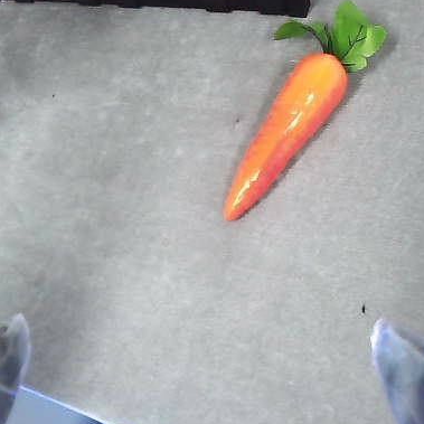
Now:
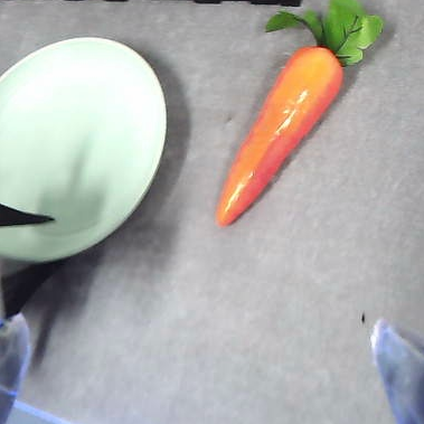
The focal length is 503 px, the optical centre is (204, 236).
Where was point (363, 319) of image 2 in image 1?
[363, 309]
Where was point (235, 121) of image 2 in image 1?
[243, 123]
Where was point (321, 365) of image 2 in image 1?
[323, 352]
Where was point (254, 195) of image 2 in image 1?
[261, 192]
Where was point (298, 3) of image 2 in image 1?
[305, 15]
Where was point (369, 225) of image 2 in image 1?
[370, 221]
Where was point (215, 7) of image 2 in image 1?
[225, 16]
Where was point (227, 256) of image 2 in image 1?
[234, 249]
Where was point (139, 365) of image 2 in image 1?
[146, 352]
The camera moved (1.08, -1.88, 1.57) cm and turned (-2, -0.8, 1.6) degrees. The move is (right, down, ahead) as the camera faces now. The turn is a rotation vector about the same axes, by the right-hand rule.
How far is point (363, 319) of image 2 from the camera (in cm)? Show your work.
In image 1: (363, 309)
Lens distortion: small
Corrected for the turn = (363, 309) rotated by (2, 0.8, -1.6) degrees = (372, 287)
Disparity in y = 287 - 319 = -32 px
Pixels from centre = 287 - 236 = 51 px
Depth = (focal length * move down - pixels from centre * move ahead) / disparity = (503 * (-1.88) - 51 * 1.57) / (-32) = (-945.64 - 80.07) / (-32) = -1025.71 / (-32) = 32.1 cm
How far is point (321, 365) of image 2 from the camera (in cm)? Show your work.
In image 1: (323, 352)
Lens distortion: small
Corrected for the turn = (323, 352) rotated by (2, 0.8, -1.6) degrees = (332, 331)
Disparity in y = 331 - 365 = -34 px
Pixels from centre = 331 - 236 = 95 px
Depth = (focal length * move down - pixels from centre * move ahead) / disparity = (503 * (-1.88) - 95 * 1.57) / (-34) = (-945.64 - 149.15) / (-34) = -1094.79 / (-34) = 32.2 cm
